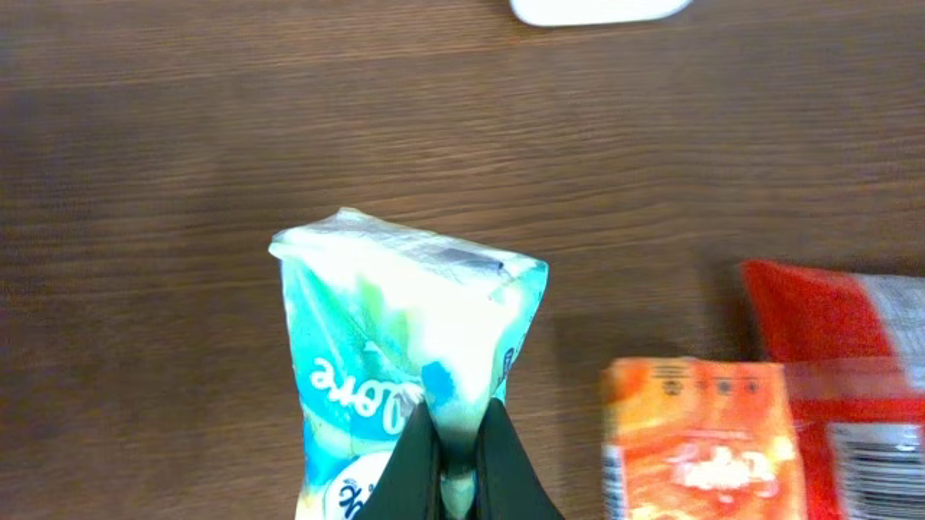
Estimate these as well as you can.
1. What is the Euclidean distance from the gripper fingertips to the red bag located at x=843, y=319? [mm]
~137 millimetres.
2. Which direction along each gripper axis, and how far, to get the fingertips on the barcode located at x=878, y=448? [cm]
Right by 12.1 centimetres, down by 3.6 centimetres, forward by 2.7 centimetres.
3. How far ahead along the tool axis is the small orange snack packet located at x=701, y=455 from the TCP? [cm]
~2.8 centimetres.
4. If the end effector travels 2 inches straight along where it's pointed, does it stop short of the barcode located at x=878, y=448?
No.
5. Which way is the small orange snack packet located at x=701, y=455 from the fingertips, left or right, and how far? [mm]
Right by 72 millimetres.
